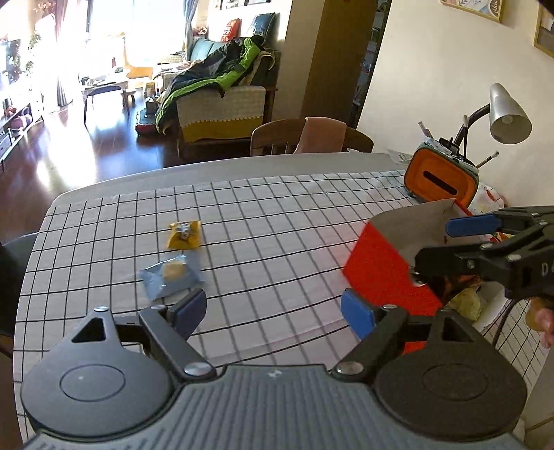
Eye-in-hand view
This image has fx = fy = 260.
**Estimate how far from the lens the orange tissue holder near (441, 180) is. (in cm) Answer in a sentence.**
It's about 52.8 cm away.

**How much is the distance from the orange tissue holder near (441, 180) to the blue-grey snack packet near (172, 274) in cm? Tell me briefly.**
Close to 61.0 cm.

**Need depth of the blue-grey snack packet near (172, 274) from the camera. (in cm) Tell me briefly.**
32.4 cm.

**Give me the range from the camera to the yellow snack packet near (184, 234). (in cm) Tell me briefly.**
Roughly 37.5 cm from the viewpoint.

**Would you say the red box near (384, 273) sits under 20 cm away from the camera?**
Nope.

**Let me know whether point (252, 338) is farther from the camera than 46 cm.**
Nope.

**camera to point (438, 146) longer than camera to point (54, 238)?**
Yep.

